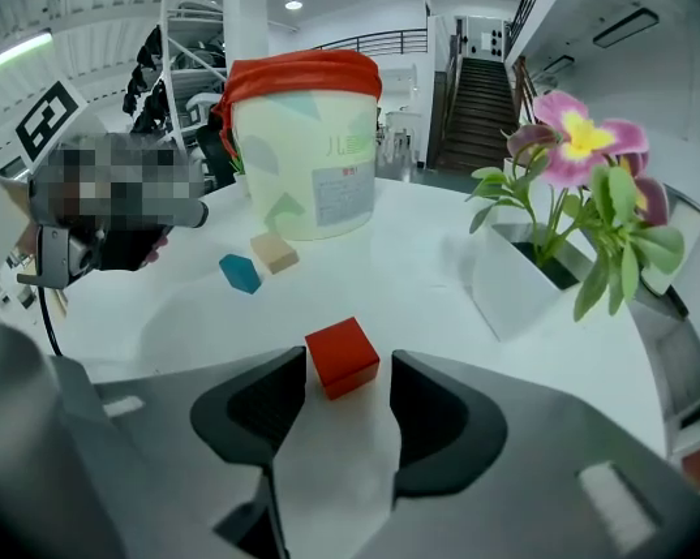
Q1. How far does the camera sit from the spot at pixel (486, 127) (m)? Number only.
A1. 2.067

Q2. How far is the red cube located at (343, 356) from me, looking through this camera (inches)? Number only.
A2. 4.3

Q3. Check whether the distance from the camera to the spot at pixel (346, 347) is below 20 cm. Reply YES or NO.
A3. YES

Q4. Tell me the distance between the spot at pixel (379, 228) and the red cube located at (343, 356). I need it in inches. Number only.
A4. 6.9

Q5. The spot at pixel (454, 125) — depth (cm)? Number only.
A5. 223.4

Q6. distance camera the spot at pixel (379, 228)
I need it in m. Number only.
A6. 0.242

